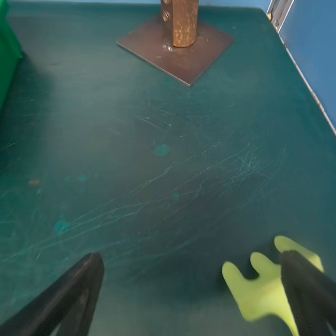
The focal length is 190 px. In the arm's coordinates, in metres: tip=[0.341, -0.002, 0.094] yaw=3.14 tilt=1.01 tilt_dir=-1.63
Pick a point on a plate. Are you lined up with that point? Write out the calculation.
Plate: pixel (175, 51)
Going straight down, the gripper lands at: (180, 274)
Offset right in the image ≈ -0.017 m
Offset up in the image ≈ 0.288 m
Image right, in the arm's axes = (cos(yaw), sin(yaw)) = (cos(3.14), sin(3.14)) = (-1.000, 0.002)
Image up, in the arm's axes = (-sin(yaw), cos(yaw)) = (-0.002, -1.000)
Move = offset right × image right + offset up × image up = -0.017 × (-1.000, 0.002) + 0.288 × (-0.002, -1.000) = (0.016, -0.288) m
Goal = tip + move = (0.341, -0.002) + (0.016, -0.288) = (0.357, -0.290) m
Distance to move = √(0.016² + (-0.288)²) = 0.288 m
Lined up (within 0.02 m)? 0.288 ≥ 0.02, so no
